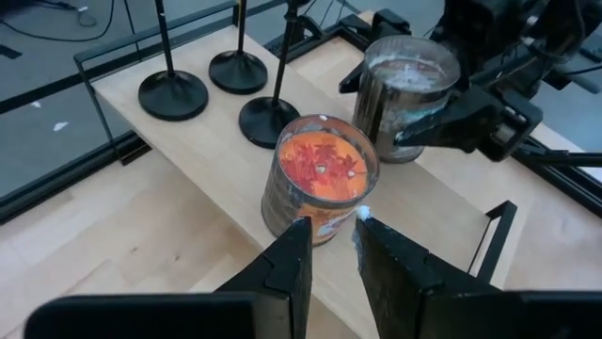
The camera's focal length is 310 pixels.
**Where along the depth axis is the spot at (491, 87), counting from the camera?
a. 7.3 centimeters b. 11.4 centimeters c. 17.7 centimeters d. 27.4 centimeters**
d

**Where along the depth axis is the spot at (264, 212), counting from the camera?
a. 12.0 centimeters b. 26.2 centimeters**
b

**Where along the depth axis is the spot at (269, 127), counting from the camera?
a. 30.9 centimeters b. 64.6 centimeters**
a

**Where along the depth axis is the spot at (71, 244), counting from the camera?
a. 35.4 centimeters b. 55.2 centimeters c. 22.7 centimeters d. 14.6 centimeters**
a

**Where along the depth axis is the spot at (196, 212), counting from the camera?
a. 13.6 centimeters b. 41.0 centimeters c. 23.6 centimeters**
b

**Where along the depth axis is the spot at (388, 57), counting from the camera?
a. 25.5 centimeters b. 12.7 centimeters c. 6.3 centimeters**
a

